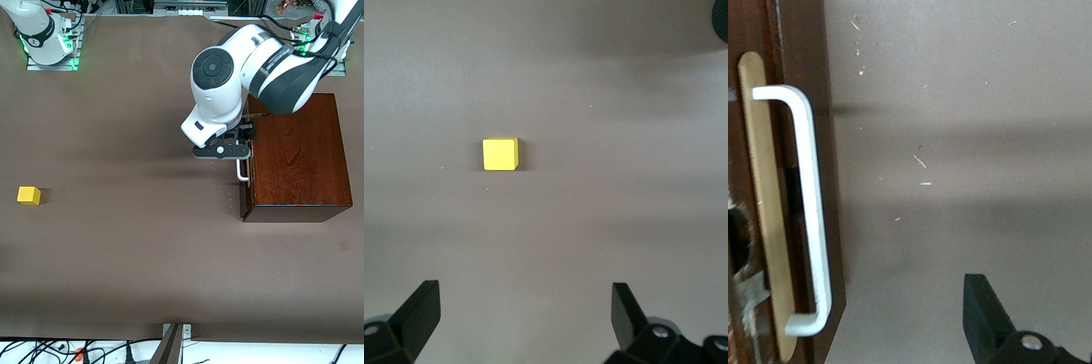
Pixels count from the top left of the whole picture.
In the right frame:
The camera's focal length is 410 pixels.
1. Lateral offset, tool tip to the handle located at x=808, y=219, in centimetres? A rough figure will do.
3 cm to the left
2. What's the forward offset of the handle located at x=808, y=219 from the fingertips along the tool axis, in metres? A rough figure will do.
0.08 m
